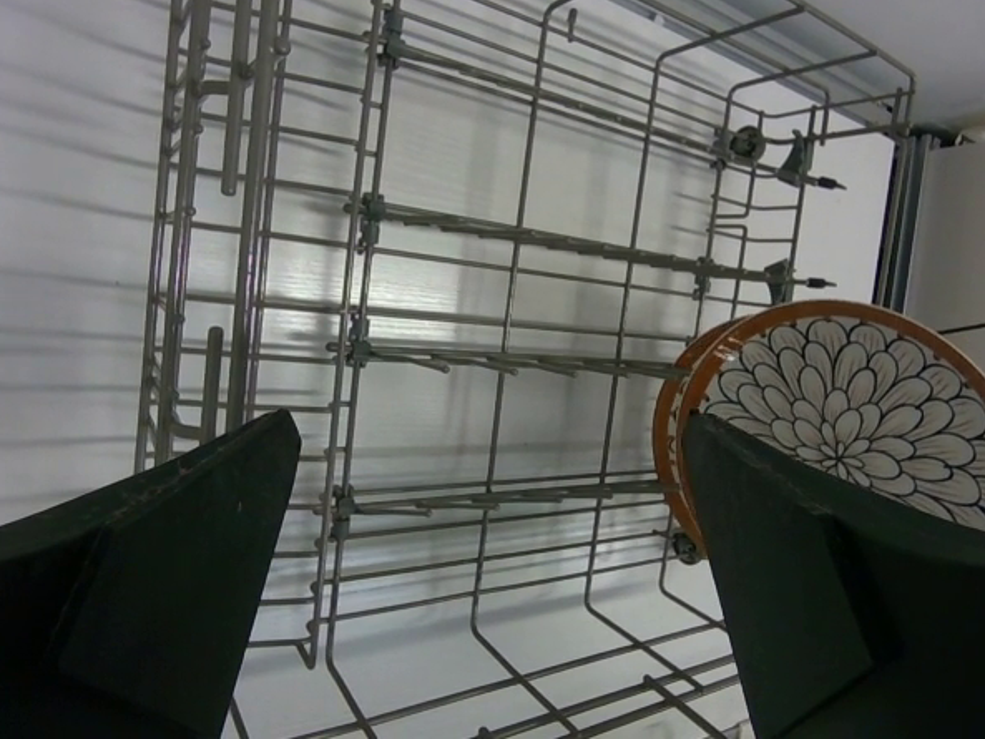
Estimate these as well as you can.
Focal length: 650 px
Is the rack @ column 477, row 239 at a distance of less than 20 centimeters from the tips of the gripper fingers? Nope.
